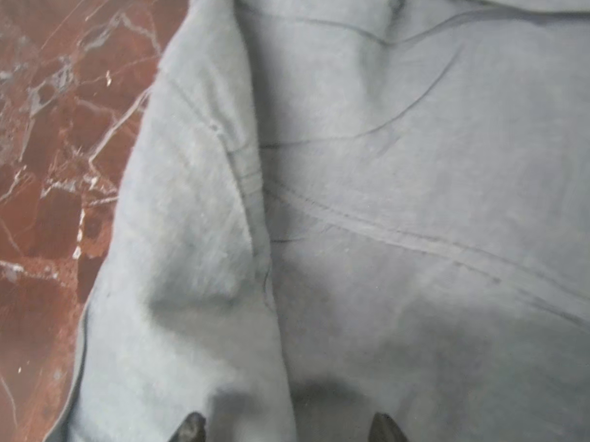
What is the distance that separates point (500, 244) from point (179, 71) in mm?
117

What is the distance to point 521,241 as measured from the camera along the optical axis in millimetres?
107

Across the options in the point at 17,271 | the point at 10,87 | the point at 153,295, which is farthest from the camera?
the point at 10,87

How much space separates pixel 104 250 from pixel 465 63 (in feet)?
0.599

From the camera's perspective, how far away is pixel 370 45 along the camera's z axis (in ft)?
0.432

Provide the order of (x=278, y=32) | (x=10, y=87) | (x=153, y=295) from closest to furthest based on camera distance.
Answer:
(x=153, y=295) < (x=278, y=32) < (x=10, y=87)

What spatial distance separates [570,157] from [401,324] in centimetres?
7.3

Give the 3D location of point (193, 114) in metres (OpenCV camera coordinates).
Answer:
(-0.034, -0.032, 0.110)

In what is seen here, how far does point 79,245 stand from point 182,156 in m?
0.112

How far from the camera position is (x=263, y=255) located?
12.2 cm

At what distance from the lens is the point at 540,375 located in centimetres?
9.8

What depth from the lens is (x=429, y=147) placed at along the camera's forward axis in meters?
0.124

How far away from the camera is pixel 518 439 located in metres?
0.097

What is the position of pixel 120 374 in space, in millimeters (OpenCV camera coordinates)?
(-66, 55, 120)

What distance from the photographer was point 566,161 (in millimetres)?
110

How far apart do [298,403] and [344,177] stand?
0.082 metres

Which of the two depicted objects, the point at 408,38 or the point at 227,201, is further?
the point at 408,38

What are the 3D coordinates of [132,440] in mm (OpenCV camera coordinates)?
(-58, 74, 113)

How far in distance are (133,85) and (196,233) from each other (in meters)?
0.148

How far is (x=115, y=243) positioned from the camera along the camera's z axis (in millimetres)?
111

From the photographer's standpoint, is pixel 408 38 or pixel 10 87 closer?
pixel 408 38

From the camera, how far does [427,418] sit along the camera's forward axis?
0.105 m

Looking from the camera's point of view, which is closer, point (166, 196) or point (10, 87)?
point (166, 196)
